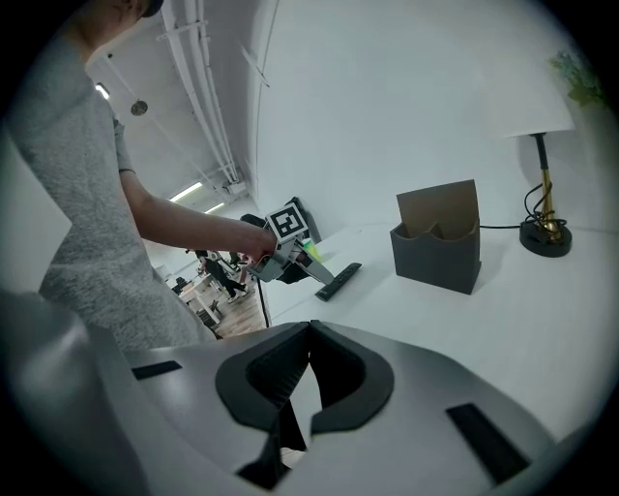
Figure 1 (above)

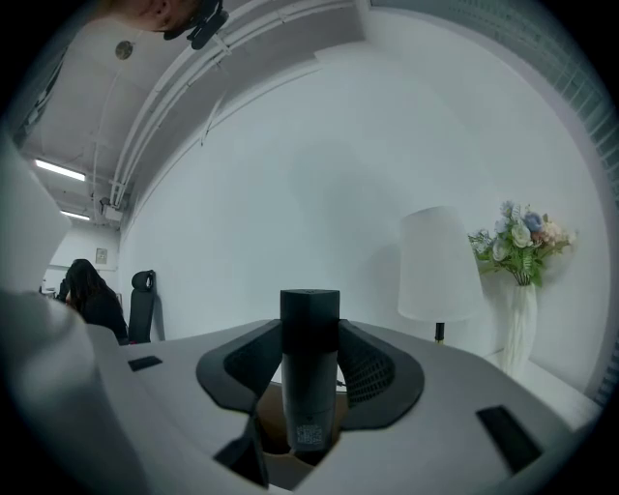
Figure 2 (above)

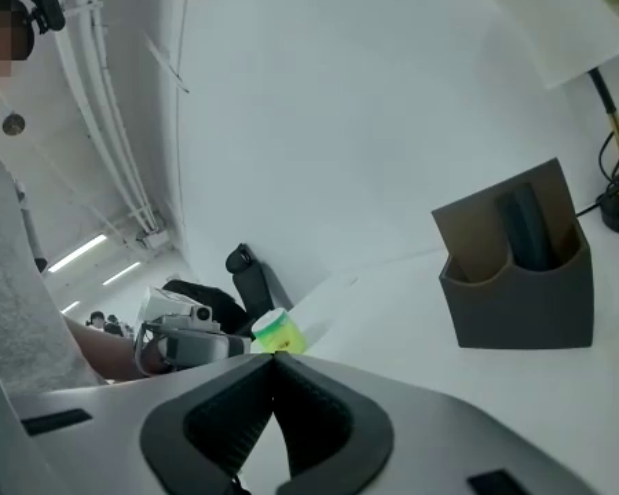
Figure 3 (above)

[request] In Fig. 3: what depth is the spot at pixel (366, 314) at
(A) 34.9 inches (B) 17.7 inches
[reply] (B)
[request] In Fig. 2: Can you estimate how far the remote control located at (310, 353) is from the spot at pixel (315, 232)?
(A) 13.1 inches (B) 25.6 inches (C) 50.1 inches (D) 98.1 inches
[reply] (A)
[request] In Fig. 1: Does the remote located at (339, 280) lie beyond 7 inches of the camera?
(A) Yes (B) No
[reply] (A)
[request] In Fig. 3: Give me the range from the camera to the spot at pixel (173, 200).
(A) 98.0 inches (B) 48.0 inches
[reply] (A)
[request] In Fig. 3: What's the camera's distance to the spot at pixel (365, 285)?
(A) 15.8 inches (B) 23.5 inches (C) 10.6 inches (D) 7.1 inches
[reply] (B)
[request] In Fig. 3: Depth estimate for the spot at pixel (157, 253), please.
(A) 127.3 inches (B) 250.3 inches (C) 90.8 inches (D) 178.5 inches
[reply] (D)
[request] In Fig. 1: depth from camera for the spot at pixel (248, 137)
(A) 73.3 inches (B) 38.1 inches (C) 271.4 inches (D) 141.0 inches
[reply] (A)
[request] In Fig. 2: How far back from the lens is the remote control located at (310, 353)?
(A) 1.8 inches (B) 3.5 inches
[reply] (B)
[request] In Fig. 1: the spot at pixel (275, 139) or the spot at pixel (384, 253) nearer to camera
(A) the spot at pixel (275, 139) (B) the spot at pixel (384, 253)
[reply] (B)
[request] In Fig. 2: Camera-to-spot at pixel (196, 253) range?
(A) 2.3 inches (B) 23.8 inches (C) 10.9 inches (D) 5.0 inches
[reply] (B)
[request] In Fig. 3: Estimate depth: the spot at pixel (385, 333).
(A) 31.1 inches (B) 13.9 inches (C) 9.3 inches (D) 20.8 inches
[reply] (B)
